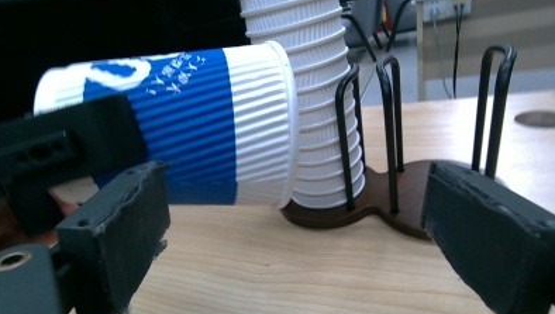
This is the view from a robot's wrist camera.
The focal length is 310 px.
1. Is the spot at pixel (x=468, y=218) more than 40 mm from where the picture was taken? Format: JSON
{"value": true}
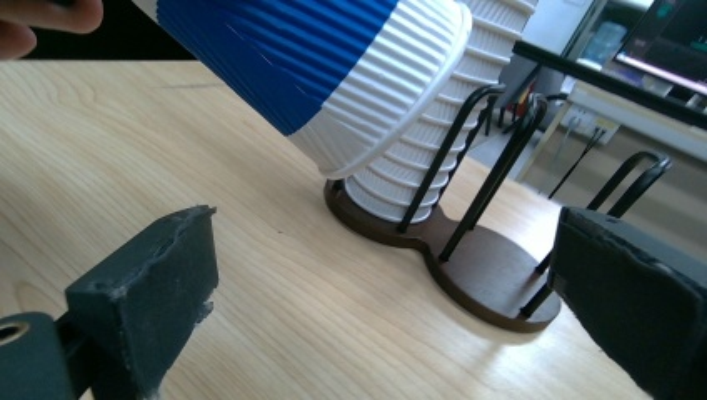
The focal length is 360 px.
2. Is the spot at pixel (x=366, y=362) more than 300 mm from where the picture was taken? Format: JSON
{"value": false}
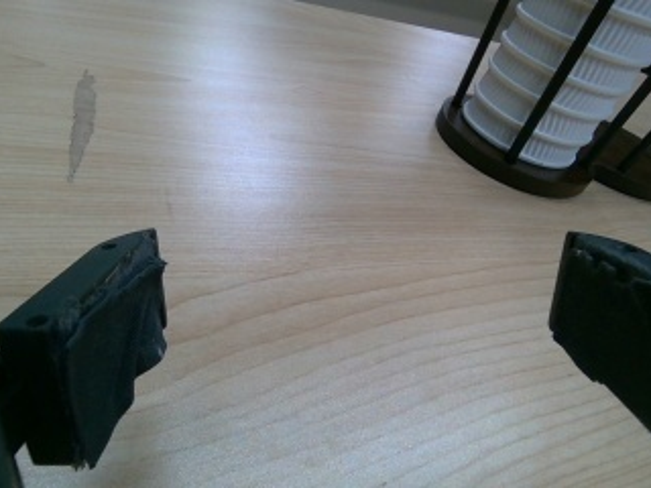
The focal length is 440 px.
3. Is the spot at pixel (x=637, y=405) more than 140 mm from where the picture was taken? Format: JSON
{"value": false}
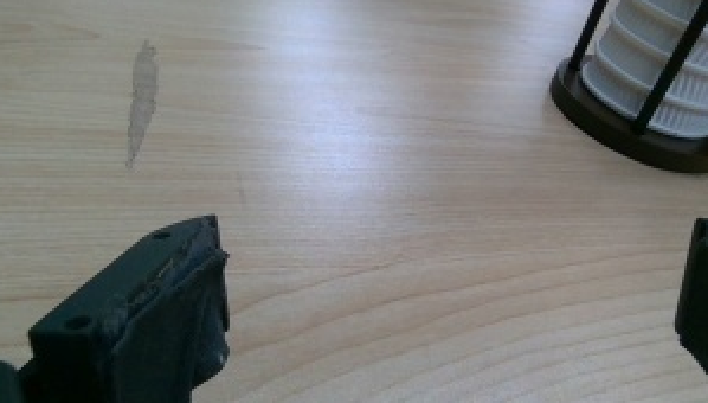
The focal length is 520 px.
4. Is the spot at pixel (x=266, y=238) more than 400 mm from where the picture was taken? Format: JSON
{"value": false}
